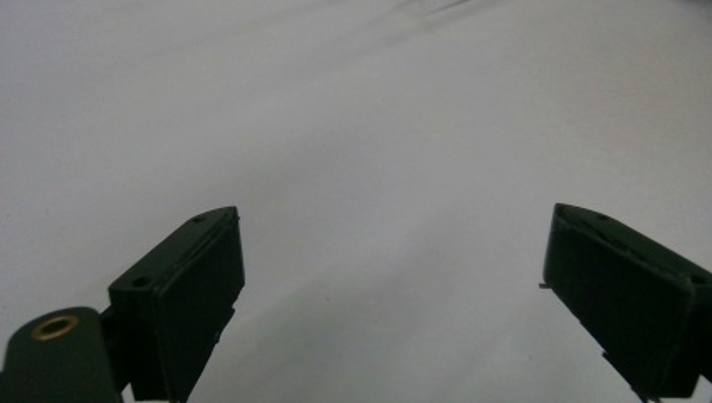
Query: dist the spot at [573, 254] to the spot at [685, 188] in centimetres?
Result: 14.2 cm
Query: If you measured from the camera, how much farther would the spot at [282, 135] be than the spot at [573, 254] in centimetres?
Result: 9.8 cm
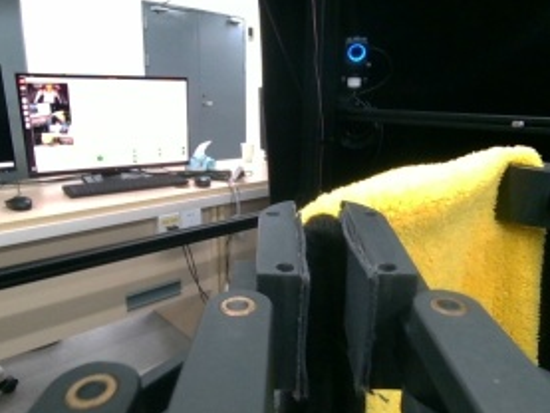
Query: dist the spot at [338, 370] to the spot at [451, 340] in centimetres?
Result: 3.4 cm
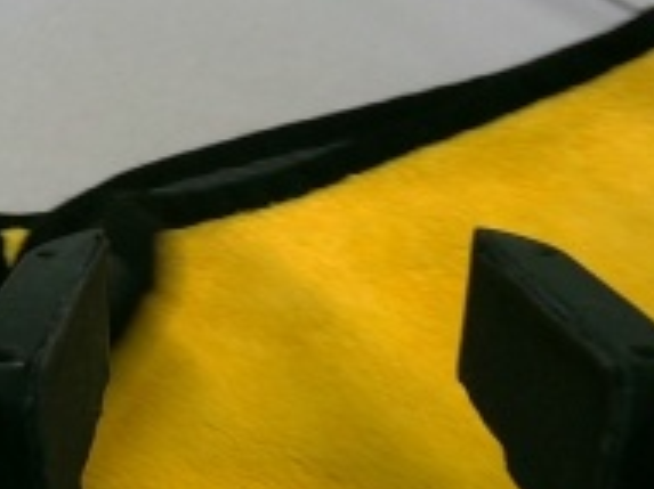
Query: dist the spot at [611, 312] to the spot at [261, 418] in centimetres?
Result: 9.0 cm
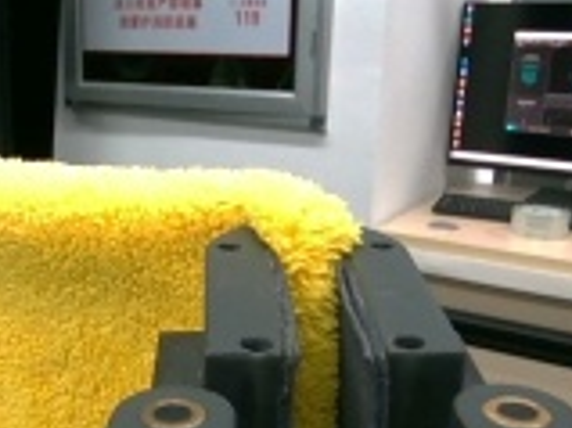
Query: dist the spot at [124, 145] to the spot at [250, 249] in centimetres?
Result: 165.2 cm
